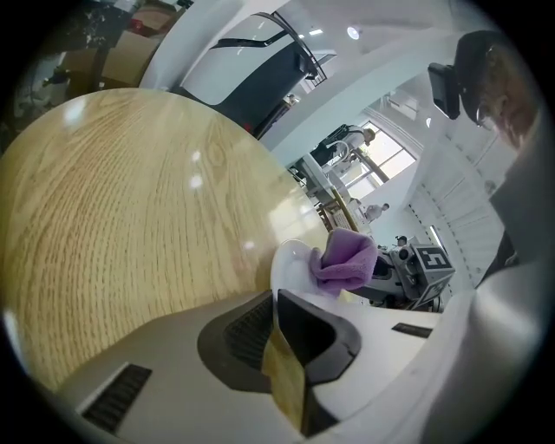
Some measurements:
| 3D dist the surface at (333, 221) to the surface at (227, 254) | 31 inches |
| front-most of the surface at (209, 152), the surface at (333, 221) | the surface at (209, 152) |
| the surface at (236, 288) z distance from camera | 4 inches |
